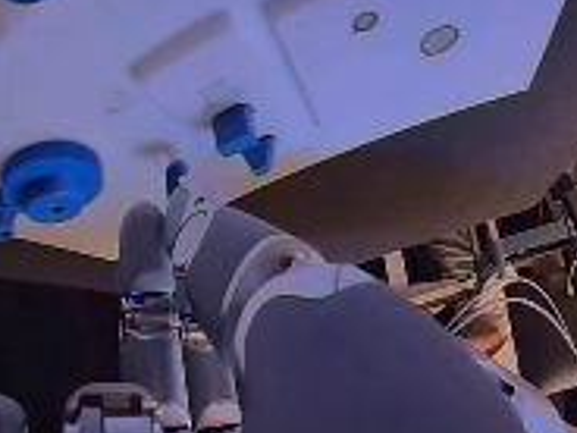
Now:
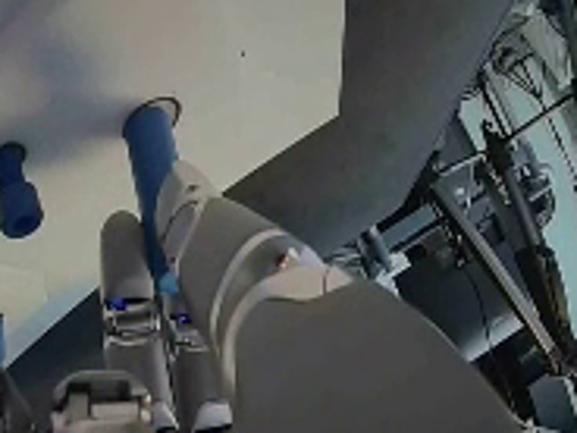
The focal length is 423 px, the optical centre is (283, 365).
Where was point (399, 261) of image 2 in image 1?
[509, 274]
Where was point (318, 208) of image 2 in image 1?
[475, 176]
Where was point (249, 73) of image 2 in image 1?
[492, 34]
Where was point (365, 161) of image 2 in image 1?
[528, 142]
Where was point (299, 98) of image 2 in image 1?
[510, 66]
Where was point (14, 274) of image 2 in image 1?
[299, 110]
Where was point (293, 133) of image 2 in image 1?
[495, 91]
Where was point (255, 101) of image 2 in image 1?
[486, 56]
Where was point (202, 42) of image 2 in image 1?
[481, 2]
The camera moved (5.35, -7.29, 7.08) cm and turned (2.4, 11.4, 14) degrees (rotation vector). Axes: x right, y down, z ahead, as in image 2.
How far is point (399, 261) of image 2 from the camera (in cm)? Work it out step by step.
Match in image 1: (509, 274)
Lens distortion: too large to triangulate
Depth by eye ≈ 142.8 cm
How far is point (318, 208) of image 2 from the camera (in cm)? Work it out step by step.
Match in image 1: (475, 176)
Lens distortion: too large to triangulate
Depth by eye ≈ 38.7 cm
